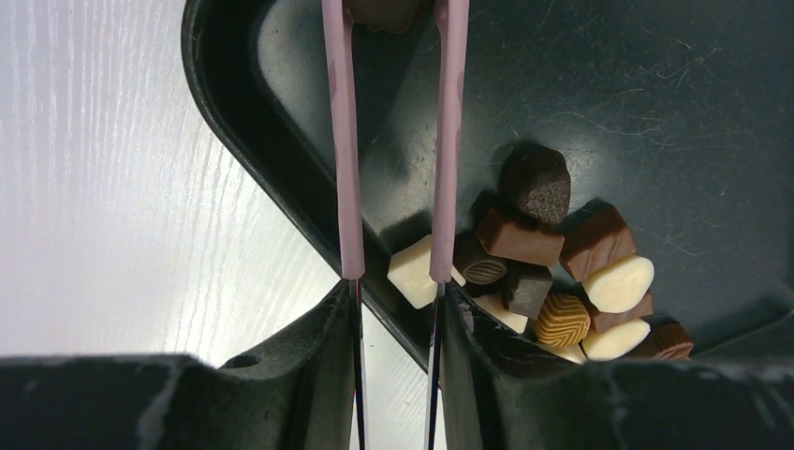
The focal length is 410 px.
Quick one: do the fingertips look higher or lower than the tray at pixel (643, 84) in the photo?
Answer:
Lower.
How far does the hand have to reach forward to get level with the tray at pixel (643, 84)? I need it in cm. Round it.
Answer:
7 centimetres.
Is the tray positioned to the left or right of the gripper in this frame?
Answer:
Right.
